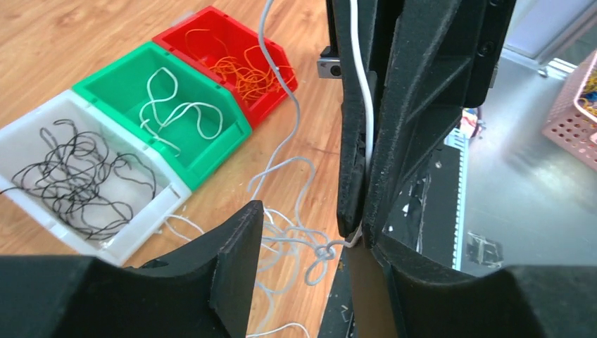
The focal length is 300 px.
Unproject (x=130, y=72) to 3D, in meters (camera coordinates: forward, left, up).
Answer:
(0.399, 0.229, 0.132)

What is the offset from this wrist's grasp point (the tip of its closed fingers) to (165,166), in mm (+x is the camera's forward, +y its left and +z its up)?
(191, 155, 25)

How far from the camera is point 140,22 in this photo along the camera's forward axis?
53.4 centimetres

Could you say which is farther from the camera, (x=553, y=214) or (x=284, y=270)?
(x=553, y=214)

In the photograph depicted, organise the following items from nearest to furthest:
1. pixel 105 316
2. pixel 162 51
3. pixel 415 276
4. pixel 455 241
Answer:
1. pixel 105 316
2. pixel 415 276
3. pixel 162 51
4. pixel 455 241

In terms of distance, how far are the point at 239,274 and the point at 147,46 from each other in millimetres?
411

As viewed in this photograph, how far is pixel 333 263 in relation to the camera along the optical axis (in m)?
0.39

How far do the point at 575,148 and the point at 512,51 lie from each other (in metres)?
0.28

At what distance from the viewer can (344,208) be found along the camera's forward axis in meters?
0.09

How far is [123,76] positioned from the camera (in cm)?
39.2

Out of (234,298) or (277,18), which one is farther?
(277,18)

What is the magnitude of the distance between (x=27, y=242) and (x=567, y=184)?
0.81 meters

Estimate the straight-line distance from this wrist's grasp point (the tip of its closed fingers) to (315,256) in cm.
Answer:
26.1

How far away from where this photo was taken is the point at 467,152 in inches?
20.85

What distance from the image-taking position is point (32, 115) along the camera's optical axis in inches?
12.96

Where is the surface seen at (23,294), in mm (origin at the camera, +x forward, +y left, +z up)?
(32, 30, -13)

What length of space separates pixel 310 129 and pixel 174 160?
22.2cm

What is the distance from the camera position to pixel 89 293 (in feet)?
0.12

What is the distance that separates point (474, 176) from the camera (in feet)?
1.67

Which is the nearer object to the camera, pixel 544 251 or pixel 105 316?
pixel 105 316

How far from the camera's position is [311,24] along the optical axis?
0.62m

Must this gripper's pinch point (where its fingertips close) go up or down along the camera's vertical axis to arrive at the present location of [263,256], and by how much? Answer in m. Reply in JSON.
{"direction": "down", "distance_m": 0.087}

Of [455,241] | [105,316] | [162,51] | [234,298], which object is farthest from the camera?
[455,241]

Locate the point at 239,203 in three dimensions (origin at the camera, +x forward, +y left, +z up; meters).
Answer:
(0.408, 0.086, -0.042)

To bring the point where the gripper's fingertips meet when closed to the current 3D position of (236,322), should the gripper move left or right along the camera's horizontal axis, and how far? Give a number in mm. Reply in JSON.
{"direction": "left", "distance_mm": 22}

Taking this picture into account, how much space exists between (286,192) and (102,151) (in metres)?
0.25

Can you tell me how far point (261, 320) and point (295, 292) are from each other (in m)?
0.05
